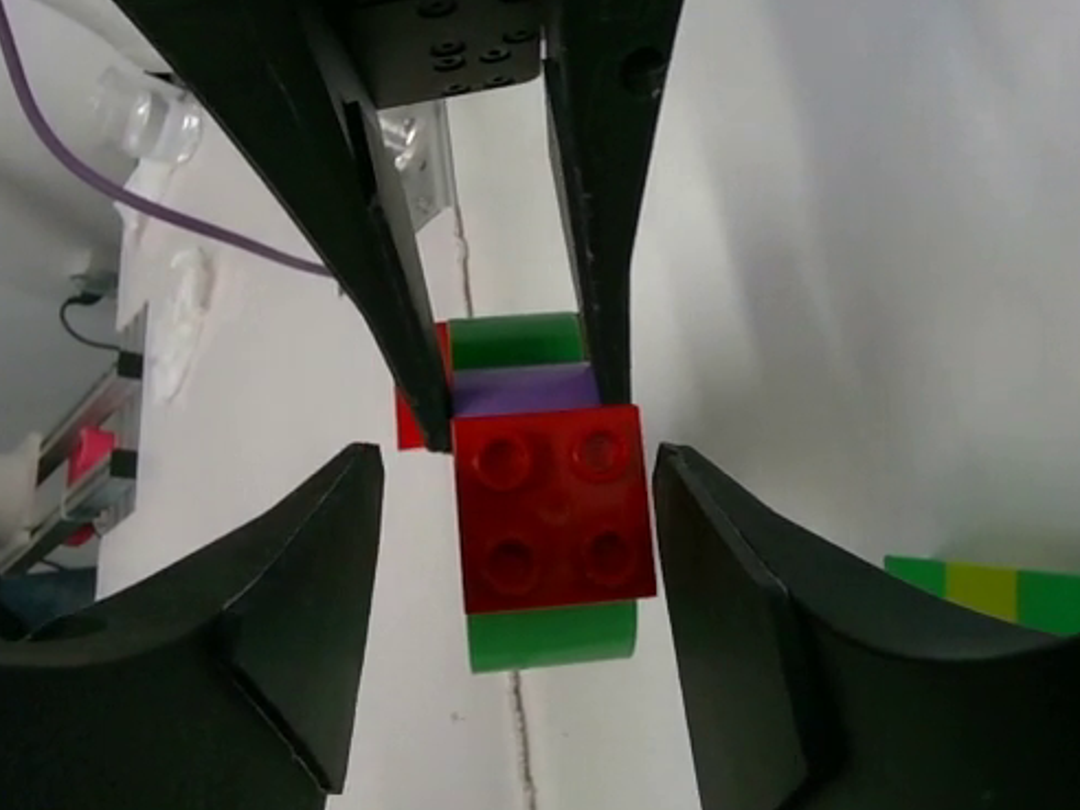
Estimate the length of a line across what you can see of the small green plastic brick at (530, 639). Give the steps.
True span: about 3.1 cm
Edges: (468, 645), (634, 630)
Span in pixels = sqrt((634 - 468)^2 + (645 - 630)^2) = 167 px
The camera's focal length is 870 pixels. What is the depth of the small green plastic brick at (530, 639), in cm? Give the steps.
Distance = focal length * true span / span in pixels = 870 * 3.1 / 167 = 16.1 cm
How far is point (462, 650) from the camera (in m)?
0.44
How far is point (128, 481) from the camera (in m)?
0.84
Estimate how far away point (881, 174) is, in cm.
32.2
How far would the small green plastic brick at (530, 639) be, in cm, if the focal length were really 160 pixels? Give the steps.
Distance = focal length * true span / span in pixels = 160 * 3.1 / 167 = 3.0 cm
